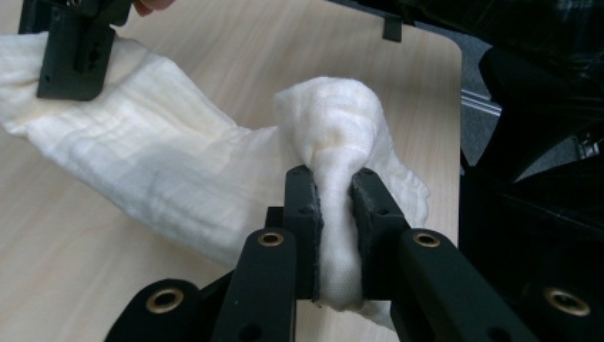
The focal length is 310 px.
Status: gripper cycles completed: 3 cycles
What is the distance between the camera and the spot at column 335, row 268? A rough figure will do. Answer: 86 mm
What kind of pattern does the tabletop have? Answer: Light wood grain
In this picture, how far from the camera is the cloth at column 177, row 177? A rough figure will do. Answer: 110 mm
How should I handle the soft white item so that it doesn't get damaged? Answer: Hold it firmly but gently, and avoid pulling hard on it so the fabric doesn't stretch or tear.
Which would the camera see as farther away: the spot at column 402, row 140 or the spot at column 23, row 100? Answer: The spot at column 402, row 140
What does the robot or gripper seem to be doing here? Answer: It seems to be handling a white cloth over a table, with one gripper pinching it and another at its far end.
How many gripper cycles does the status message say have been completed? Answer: The status message says 3 cycles have been completed.
